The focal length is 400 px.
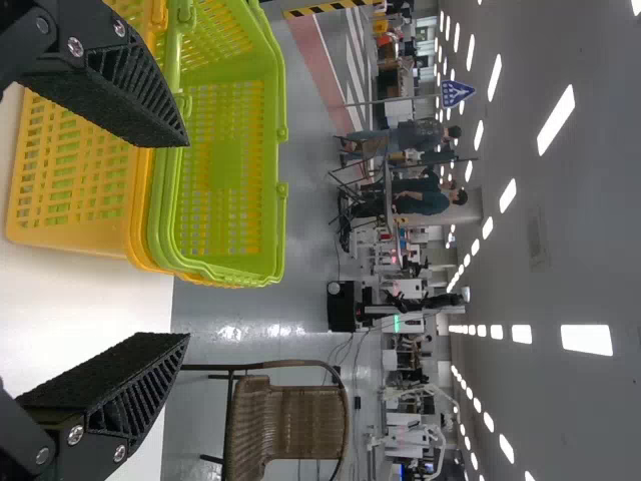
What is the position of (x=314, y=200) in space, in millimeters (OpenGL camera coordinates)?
(-109, 409, -4335)

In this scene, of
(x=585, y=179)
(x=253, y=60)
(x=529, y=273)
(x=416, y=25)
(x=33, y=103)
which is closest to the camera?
(x=33, y=103)

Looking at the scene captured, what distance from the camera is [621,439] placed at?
3396mm

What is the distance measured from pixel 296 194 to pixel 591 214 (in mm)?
2824

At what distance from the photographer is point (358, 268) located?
673.4 cm

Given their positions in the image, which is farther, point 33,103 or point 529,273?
point 529,273

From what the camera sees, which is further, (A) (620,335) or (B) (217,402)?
(A) (620,335)

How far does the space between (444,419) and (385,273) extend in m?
3.36

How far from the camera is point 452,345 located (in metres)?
8.30

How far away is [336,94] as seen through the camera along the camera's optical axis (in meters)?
5.47

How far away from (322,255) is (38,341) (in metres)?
4.05

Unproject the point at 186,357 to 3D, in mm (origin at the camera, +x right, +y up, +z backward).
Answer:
(-657, -568, -1871)

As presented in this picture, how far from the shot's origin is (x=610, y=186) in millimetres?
3407

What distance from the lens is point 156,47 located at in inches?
13.55

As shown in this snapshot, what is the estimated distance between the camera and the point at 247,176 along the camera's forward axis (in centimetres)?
56.1

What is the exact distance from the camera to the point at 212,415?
205.3 cm

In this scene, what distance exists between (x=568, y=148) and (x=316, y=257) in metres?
2.92

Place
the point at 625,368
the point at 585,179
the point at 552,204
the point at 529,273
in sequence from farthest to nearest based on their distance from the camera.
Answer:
the point at 529,273, the point at 552,204, the point at 585,179, the point at 625,368

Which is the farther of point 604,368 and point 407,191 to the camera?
point 407,191

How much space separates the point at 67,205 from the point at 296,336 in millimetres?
3229

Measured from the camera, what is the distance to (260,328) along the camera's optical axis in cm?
272.4

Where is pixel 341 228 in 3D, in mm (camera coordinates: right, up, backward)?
(219, 126, -5406)

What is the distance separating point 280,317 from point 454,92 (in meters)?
4.55
